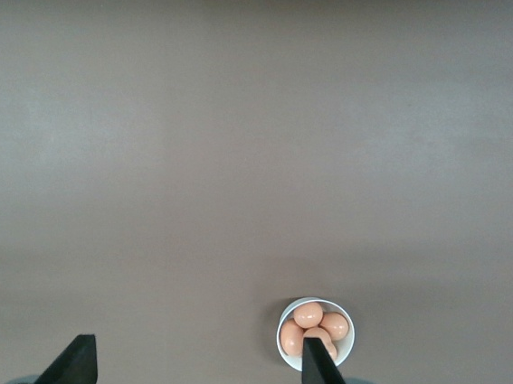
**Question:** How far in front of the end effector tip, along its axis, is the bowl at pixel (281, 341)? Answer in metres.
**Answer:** about 0.348 metres

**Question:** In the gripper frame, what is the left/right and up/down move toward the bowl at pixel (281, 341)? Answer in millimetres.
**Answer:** right by 99 millimetres and down by 171 millimetres

